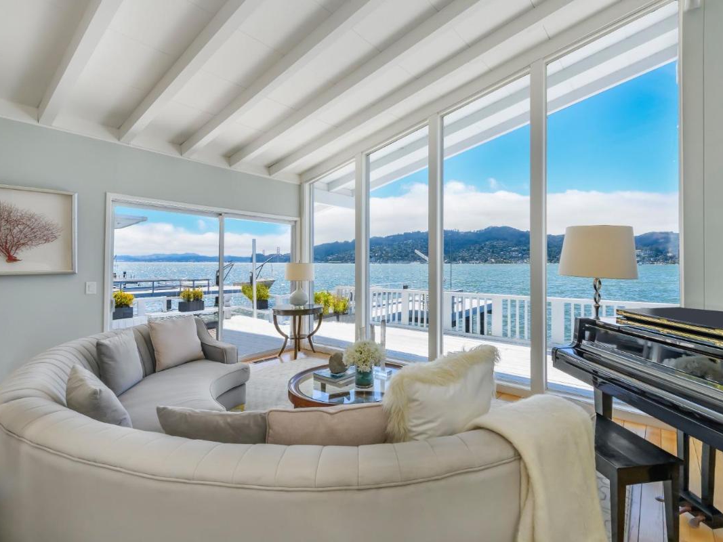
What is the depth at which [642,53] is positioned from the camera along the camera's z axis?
279 cm

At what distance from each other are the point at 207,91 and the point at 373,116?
5.36ft

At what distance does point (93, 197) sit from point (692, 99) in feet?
16.6

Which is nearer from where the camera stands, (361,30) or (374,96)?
(361,30)

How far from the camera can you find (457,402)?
117 centimetres

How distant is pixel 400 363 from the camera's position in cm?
405

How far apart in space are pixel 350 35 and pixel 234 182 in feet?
8.18

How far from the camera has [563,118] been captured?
3.10 meters

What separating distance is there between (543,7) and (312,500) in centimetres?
346

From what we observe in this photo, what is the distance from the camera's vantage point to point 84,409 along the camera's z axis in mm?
1408

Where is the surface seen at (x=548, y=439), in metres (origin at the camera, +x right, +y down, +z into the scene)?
(0.53, 0.48, 0.98)

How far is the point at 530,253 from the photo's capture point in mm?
3190

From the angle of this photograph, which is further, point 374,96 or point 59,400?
point 374,96

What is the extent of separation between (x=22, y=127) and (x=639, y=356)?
188 inches

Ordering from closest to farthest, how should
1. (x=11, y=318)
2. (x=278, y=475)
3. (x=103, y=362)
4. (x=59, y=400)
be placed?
(x=278, y=475) → (x=59, y=400) → (x=103, y=362) → (x=11, y=318)

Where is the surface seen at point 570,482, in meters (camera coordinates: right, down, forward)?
(0.62, 0.62, 1.01)

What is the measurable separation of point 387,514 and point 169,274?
397cm

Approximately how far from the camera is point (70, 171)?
3365 millimetres

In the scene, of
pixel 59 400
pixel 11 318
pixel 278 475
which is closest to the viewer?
pixel 278 475

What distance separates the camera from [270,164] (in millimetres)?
4976

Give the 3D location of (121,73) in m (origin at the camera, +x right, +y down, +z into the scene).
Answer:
(-1.90, -1.57, 2.91)

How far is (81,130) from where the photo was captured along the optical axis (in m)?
3.41

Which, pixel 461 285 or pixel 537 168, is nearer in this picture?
pixel 537 168
